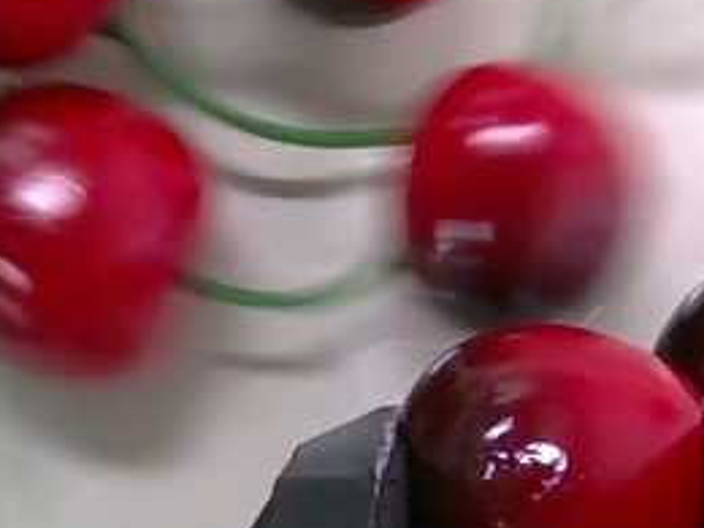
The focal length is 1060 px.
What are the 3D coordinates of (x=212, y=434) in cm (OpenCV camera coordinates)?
(-1.7, 2.1, 13.1)

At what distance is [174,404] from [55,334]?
22 millimetres

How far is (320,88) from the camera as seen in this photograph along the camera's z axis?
13.5 cm

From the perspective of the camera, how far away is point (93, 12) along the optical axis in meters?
0.121

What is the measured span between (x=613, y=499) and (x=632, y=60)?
7.3 cm

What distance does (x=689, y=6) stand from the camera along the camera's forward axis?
5.44 inches

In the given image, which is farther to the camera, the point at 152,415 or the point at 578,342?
the point at 152,415

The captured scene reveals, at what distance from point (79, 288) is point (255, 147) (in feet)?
0.105

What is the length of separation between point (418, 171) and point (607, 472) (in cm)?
4.4

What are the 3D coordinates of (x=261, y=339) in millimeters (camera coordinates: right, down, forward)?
(-11, 10, 132)

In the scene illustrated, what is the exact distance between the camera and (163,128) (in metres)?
0.119

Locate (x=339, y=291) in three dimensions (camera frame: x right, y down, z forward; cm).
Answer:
(-0.2, 0.4, 13.3)

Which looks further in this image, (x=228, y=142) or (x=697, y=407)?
(x=228, y=142)

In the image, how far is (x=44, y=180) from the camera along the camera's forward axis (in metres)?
0.111

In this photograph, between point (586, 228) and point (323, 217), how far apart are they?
3.5 centimetres

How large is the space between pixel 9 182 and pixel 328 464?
47 millimetres

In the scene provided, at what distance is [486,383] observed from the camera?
0.090 m

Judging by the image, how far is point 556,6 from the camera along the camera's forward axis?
5.44 inches

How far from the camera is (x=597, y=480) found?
0.083m

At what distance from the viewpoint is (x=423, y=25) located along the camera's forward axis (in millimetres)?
137
